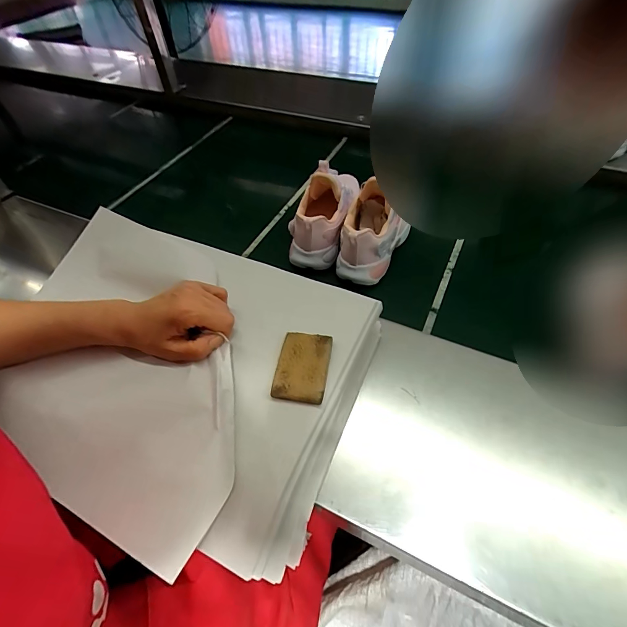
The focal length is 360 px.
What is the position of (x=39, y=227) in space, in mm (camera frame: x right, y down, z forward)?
(-517, -163, 679)

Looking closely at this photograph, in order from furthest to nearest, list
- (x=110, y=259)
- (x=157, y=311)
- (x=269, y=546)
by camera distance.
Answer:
1. (x=110, y=259)
2. (x=157, y=311)
3. (x=269, y=546)

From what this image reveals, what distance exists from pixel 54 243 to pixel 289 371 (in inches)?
23.65

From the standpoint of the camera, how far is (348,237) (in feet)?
1.624

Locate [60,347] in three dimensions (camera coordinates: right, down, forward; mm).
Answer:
(-261, 35, 372)

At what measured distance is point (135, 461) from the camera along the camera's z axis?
0.956ft

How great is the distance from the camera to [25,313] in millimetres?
359

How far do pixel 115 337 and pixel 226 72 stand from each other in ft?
3.834

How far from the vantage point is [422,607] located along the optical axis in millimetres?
459

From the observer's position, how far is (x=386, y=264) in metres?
0.557

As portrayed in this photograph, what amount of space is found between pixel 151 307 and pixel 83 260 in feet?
0.545

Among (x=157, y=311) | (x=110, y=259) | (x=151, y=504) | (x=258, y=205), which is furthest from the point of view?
(x=258, y=205)

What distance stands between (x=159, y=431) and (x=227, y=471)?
0.239 ft

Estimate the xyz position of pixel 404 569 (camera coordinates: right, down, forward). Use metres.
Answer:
(0.117, 0.328, 0.462)

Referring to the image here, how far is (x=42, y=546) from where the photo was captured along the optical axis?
21.0 centimetres

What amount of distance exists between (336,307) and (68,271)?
1.102 ft

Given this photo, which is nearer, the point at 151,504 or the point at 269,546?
the point at 151,504

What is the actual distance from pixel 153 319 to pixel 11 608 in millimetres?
226

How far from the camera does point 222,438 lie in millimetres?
298

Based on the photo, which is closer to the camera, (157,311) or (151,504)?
(151,504)

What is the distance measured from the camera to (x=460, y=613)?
437 millimetres

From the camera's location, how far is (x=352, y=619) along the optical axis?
0.483 meters

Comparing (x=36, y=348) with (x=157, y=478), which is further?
(x=36, y=348)
